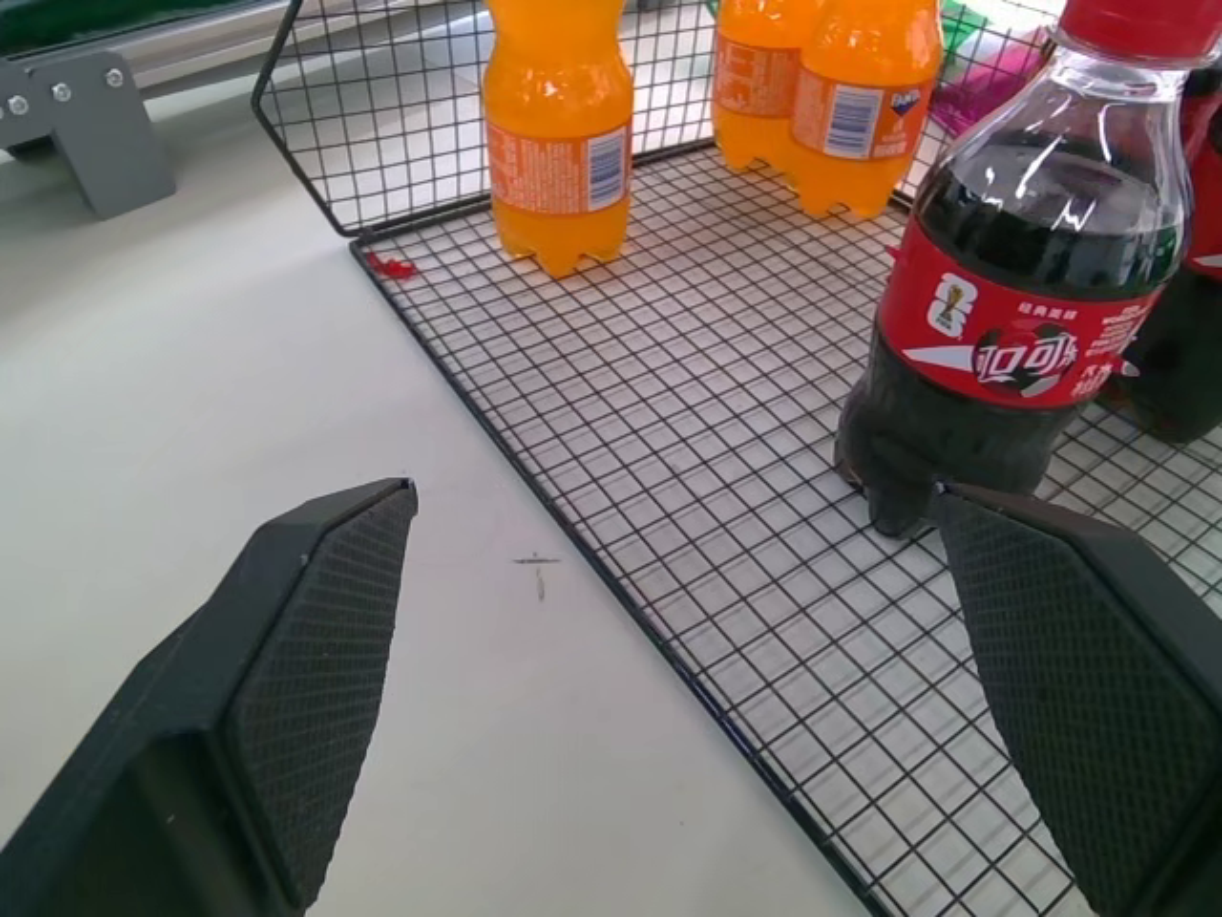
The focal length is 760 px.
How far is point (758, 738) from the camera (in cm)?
19.5
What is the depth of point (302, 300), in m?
0.33
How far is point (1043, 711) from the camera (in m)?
0.08
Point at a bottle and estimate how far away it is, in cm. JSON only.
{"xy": [558, 96], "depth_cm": 28.6}
